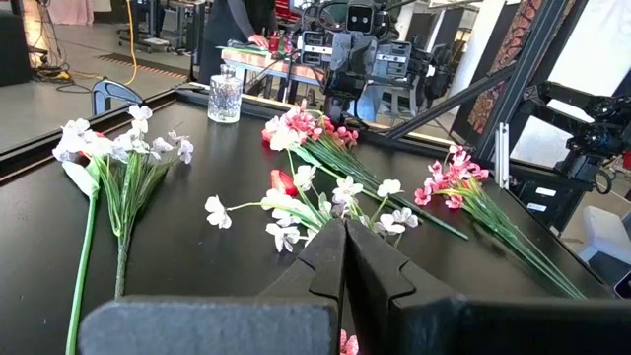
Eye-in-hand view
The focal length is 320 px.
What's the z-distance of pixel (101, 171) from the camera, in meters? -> 0.349 m.
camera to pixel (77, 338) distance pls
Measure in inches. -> 8.3 in.
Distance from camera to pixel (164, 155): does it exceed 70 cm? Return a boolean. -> False
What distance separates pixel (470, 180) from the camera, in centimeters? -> 51.8 cm.
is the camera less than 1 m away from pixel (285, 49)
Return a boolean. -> False
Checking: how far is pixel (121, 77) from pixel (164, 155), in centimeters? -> 360.9 cm.
